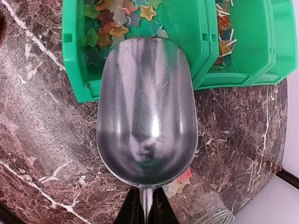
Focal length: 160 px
Input: Camera-to-stars at [117, 24] range, in cm? Round it.
Output: 16
Input: Camera-to-empty metal scoop at [145, 117] range, in cm? Round it.
Output: 9
Input: Camera-to-lollipops at [224, 32] range, in cm? Round it.
Output: 20
Input: Exceeds 10 cm in width: the empty metal scoop at [145, 117]?
Output: no
